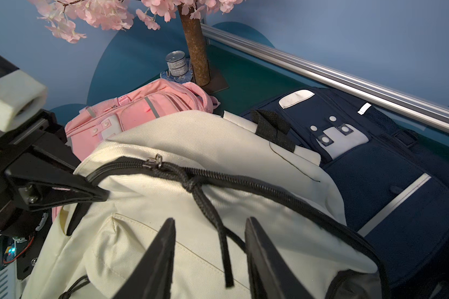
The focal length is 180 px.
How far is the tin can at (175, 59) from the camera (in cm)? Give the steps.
Real size ~ 9.9 cm
Endpoints: (173, 51), (179, 75)
Apparent size = sqrt((179 - 173)**2 + (75 - 51)**2) = 25 px
Distance = focal length * real size / apparent size = 180 * 9.9 / 25 = 71.3 cm
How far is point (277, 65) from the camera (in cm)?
63.7
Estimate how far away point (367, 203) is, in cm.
31.9
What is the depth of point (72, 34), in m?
0.391
